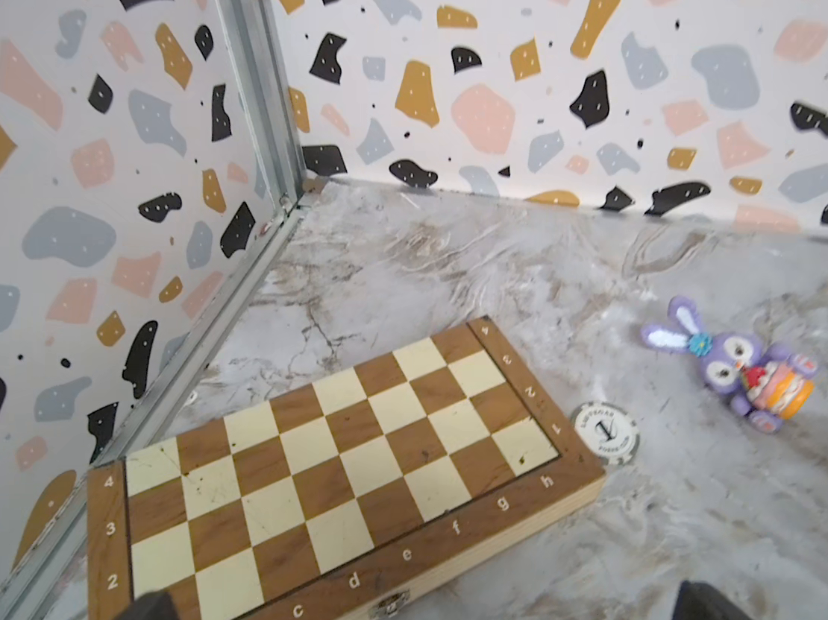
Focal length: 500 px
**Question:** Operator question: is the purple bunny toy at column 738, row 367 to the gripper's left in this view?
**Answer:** no

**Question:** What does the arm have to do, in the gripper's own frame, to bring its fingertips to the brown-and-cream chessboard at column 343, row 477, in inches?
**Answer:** Move 2 inches left, 4 inches down and 5 inches forward.

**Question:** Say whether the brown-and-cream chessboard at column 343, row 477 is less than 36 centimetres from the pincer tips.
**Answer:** yes

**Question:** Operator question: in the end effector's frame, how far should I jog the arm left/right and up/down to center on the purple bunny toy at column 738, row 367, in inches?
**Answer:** To center the purple bunny toy at column 738, row 367 on the tool axis, the gripper moves 7 inches right and 3 inches down.

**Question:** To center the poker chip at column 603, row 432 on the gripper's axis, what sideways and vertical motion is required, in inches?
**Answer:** The sideways and vertical offset from the gripper's axis to the poker chip at column 603, row 432 is 4 inches right and 4 inches down.

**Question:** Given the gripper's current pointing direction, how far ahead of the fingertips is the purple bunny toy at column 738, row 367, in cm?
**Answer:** Around 20 centimetres to go.

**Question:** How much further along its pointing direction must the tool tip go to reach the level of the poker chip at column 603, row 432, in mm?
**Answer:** Roughly 183 millimetres ahead of the tips.

